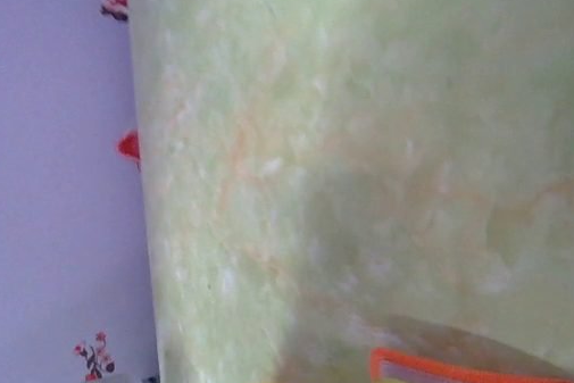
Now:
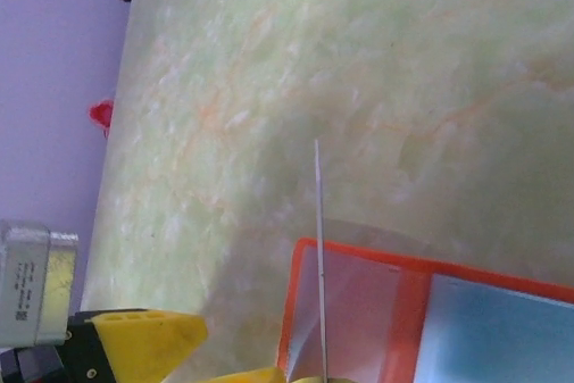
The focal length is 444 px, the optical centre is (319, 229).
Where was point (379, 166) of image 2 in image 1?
[459, 243]
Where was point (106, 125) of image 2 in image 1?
[137, 157]
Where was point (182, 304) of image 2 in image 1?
[255, 365]
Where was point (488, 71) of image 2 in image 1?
out of view
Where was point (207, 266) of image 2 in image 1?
[273, 330]
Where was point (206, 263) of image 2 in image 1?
[271, 326]
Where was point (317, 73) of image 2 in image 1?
[355, 116]
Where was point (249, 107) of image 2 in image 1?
[281, 154]
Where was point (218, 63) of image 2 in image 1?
[235, 98]
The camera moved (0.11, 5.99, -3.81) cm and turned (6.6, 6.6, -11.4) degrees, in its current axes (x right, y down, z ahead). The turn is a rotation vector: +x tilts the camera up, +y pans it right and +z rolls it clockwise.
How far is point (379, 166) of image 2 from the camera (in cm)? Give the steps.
Same point in image 1: (459, 243)
Lens distortion: small
Corrected for the turn = (459, 243) rotated by (-6.6, -6.6, 11.4) degrees = (396, 315)
Disparity in y = 315 - 166 = 149 px
Pixels from centre = 315 - 229 = 86 px
Depth = (focal length × move down - pixels from centre × move ahead) / disparity = (444 × 5.99 - 86 × (-3.81)) / 149 = (2659.56 - (-327.66)) / 149 = 2987.22 / 149 = 20.0 cm
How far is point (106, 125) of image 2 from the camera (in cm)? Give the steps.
Same point in image 1: (137, 157)
Lens distortion: small
Corrected for the turn = (137, 157) rotated by (-6.6, -6.6, 11.4) degrees = (92, 165)
Disparity in y = 165 - 125 = 40 px
Pixels from centre = 165 - 229 = -64 px
Depth = (focal length × move down - pixels from centre × move ahead) / disparity = (444 × 5.99 - (-64) × (-3.81)) / 40 = (2659.56 - 243.84) / 40 = 2415.72 / 40 = 60.4 cm
